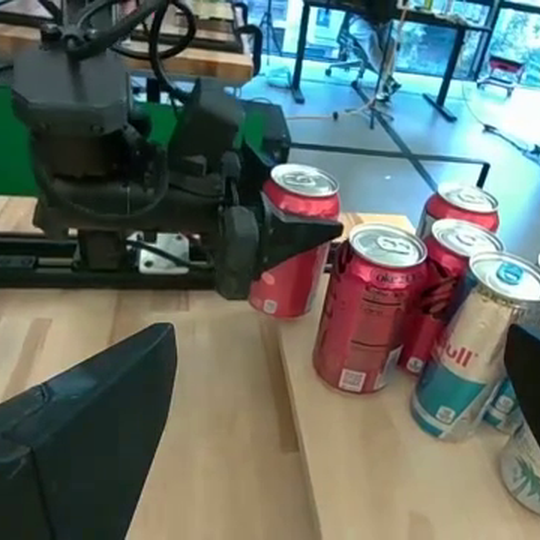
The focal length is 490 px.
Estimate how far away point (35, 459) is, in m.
0.058
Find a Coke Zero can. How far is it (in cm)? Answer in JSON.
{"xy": [465, 203], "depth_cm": 40.4}
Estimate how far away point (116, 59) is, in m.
0.288
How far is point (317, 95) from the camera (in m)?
4.363
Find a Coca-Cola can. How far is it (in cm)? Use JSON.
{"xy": [378, 270], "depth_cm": 31.0}
